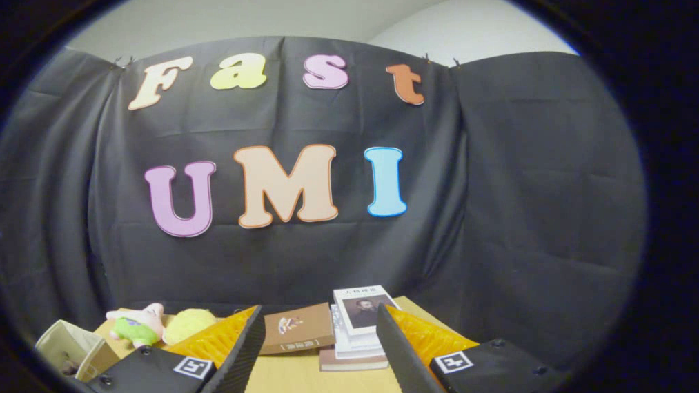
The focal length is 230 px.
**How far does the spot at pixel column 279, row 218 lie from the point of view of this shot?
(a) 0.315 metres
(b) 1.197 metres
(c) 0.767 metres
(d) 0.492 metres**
c

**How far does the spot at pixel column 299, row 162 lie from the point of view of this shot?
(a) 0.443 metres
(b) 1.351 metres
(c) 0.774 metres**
c

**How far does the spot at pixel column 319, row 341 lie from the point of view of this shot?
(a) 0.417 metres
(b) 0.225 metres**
a

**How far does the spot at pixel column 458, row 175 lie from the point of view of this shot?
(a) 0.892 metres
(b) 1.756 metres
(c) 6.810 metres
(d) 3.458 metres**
a

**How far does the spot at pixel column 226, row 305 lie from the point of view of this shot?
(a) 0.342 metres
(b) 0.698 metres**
b

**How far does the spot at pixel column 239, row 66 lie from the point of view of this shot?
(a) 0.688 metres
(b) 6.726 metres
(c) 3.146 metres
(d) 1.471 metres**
a

